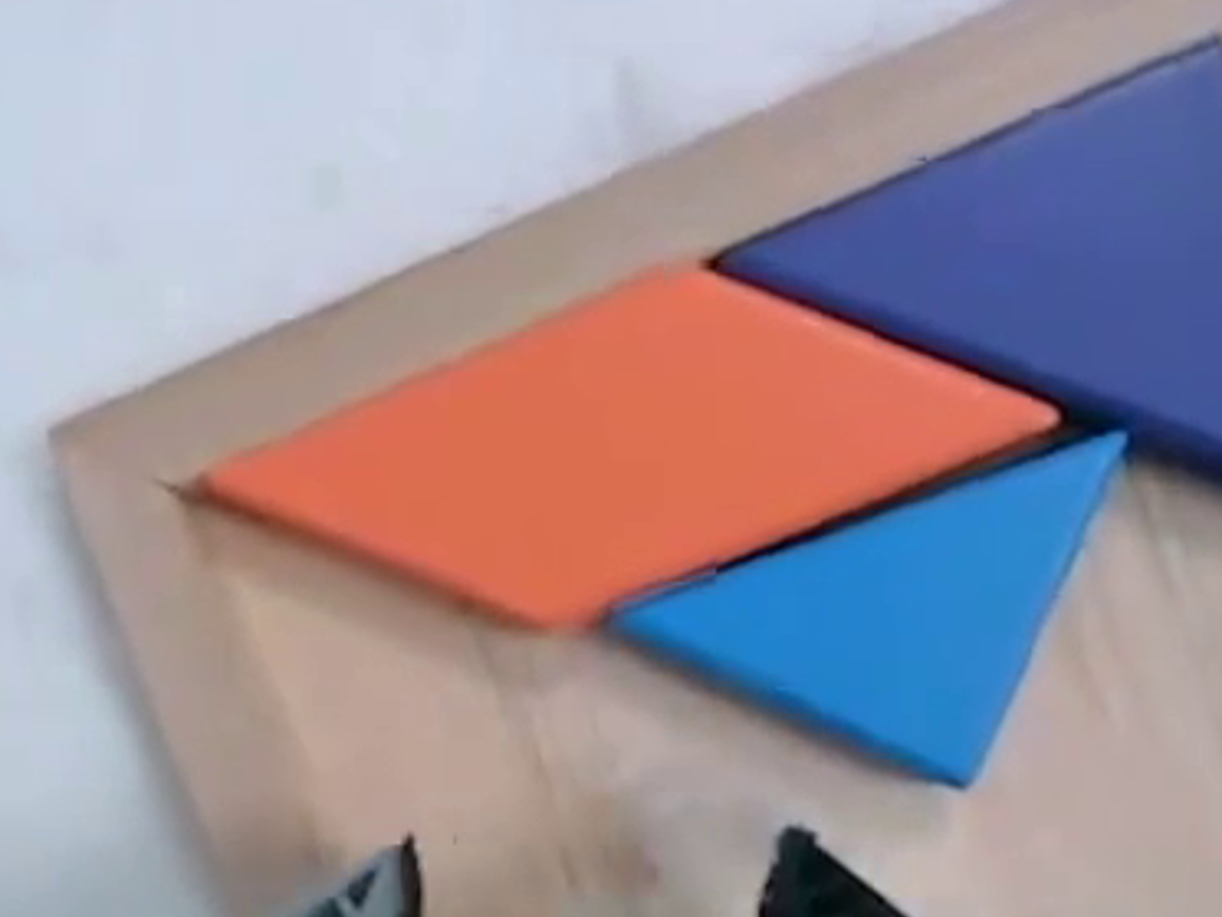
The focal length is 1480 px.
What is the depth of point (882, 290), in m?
0.128
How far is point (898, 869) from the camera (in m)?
0.134
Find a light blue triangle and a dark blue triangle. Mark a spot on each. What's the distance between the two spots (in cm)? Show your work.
Light blue triangle: at (901, 619), depth ≈ 12.6 cm
Dark blue triangle: at (1115, 254), depth ≈ 12.7 cm
Offset across the image ≈ 3.6 cm
Depth offset = 12.7 - 12.6 = 0.1 cm
Straight-line distance = √(offset across the image² + depth offset²) = √(3.6² + 0.1²) = 3.6 cm
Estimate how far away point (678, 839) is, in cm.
13.5
